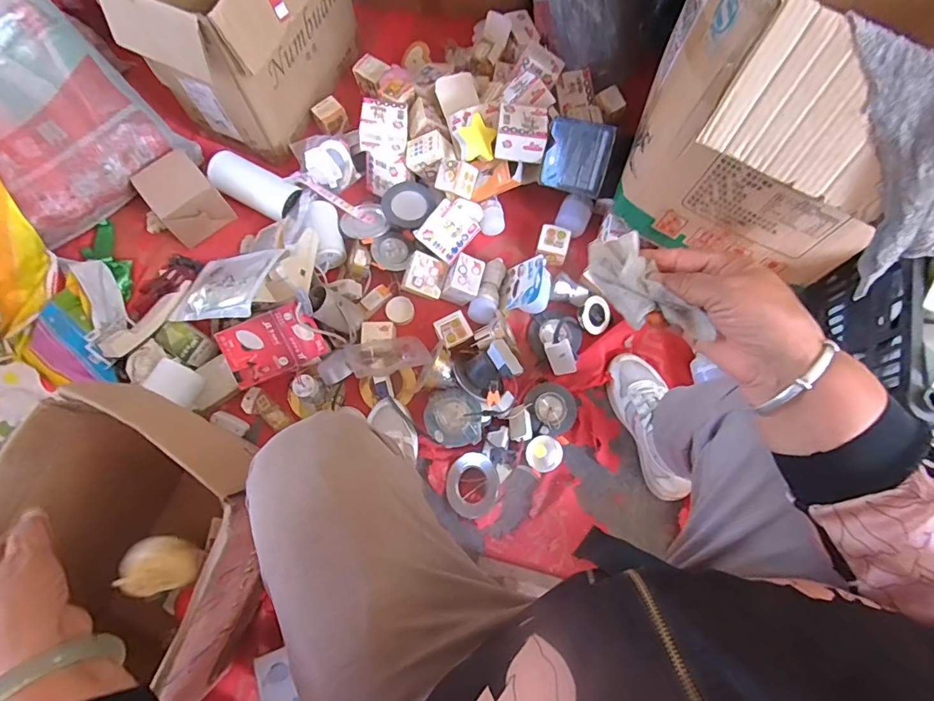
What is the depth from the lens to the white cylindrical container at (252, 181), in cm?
91.7
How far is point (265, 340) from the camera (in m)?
0.80
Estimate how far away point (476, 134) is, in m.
0.83
